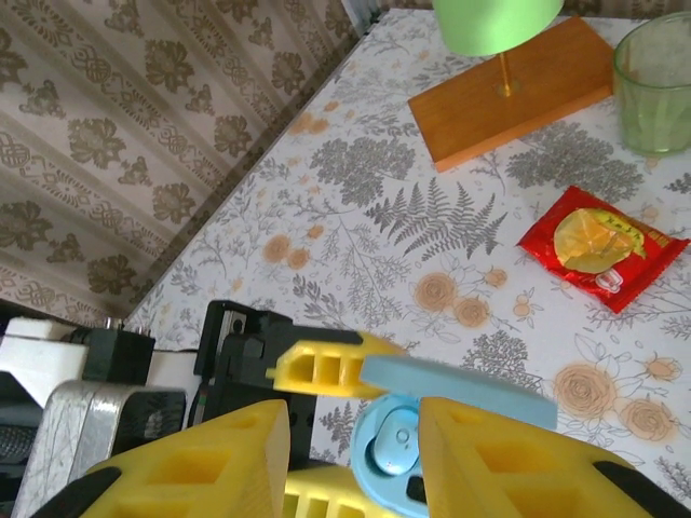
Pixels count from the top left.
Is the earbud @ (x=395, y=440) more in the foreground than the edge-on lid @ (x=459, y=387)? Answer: No
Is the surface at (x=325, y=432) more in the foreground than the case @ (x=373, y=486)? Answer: No
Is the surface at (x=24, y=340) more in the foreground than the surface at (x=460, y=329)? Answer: Yes
